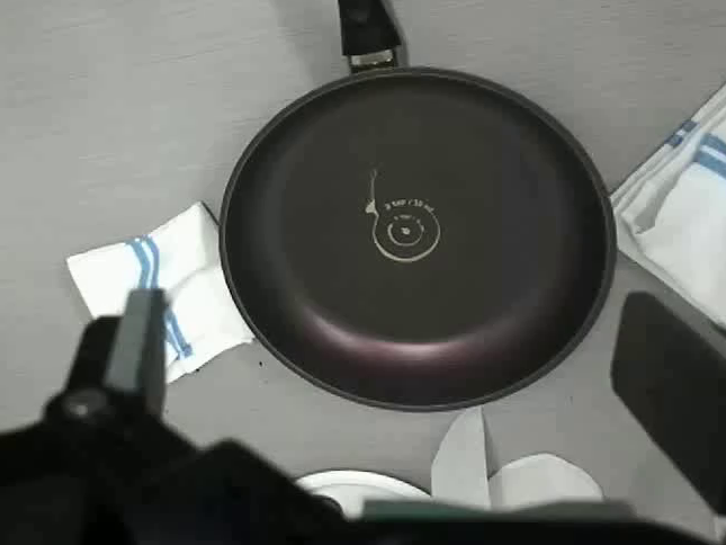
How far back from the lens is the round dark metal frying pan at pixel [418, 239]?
Maybe 74.8 cm.
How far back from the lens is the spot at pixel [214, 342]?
Maybe 82.4 cm.
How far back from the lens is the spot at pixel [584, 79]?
Maybe 66.8 cm.
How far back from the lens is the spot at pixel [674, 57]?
Maybe 65.3 cm.
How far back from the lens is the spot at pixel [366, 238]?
Maybe 75.4 cm.
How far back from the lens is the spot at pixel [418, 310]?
Maybe 78.4 cm.
